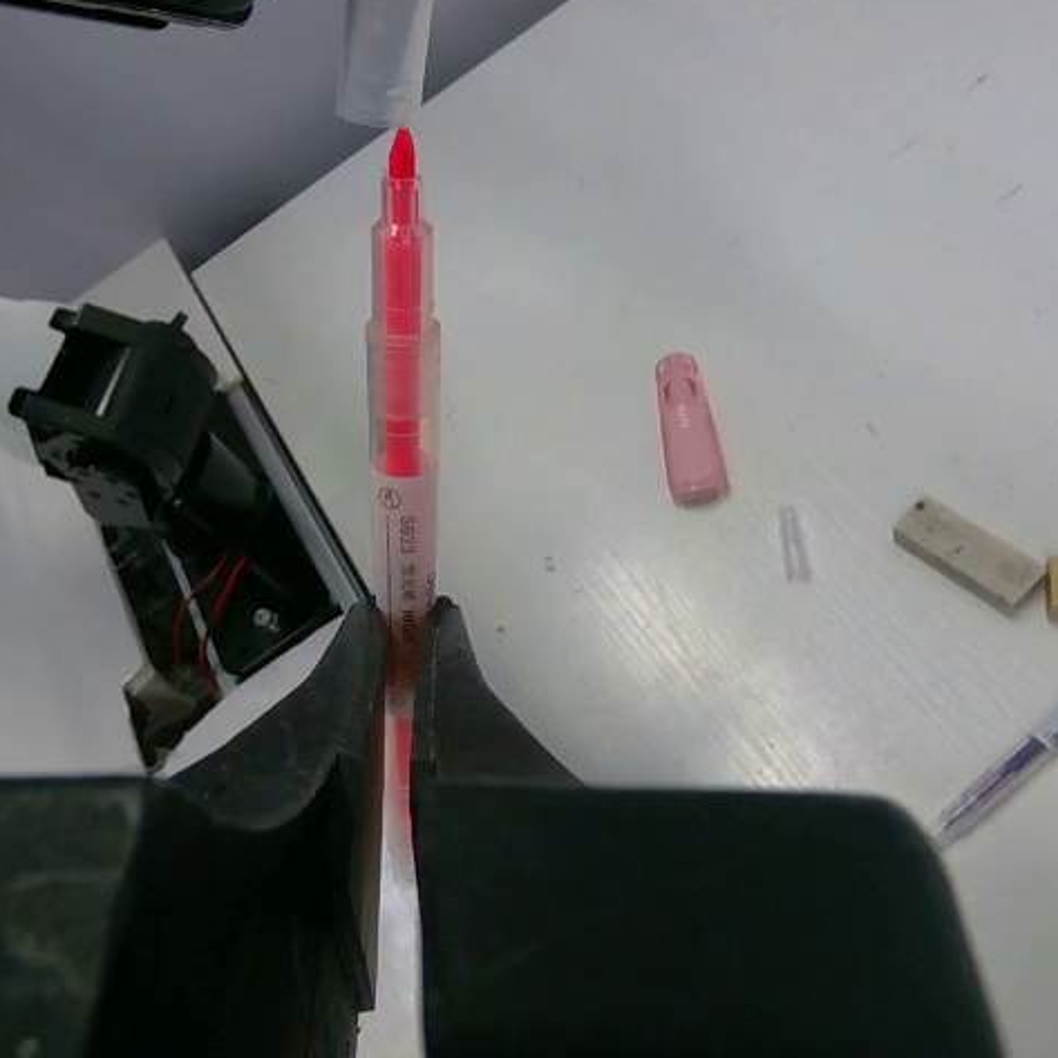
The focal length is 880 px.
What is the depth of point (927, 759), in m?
0.327
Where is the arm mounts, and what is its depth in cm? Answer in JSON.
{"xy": [155, 430], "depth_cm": 40.0}
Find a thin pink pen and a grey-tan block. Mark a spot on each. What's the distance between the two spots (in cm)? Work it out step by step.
Thin pink pen: at (399, 410), depth ~ 12.0 cm
Grey-tan block: at (967, 553), depth ~ 34.8 cm
Offset across the image ~ 21.8 cm
Depth offset = 34.8 - 12.0 = 22.8 cm
Total distance = sqrt(offset across the image**2 + depth offset**2) = sqrt(21.8**2 + 22.8**2) = 31.5 cm
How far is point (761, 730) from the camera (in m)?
0.355
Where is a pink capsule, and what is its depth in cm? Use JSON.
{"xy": [692, 428], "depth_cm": 42.4}
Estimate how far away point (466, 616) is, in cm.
43.1
